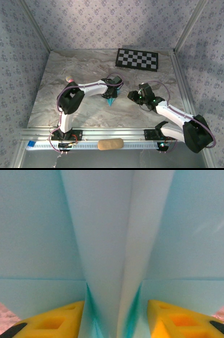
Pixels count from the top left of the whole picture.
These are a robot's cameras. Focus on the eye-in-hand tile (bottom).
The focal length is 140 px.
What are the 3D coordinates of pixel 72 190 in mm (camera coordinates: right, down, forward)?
(-22, -36, 80)

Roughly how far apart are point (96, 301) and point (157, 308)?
0.040m

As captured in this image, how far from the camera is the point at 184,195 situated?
0.268 feet

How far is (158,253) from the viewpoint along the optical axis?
9.1 cm

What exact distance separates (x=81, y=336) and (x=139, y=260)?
5.5cm

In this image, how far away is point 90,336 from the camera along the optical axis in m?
0.093

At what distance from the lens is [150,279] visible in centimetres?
9.5

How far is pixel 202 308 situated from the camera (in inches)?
3.93

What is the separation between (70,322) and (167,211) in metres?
0.079

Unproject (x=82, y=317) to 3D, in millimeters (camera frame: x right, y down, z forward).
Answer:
(-17, 37, 82)

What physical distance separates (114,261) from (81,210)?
35 millimetres

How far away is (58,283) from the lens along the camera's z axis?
95mm

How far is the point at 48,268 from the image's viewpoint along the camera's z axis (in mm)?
93

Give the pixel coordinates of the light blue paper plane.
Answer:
[106, 232]

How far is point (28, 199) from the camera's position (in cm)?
8.3
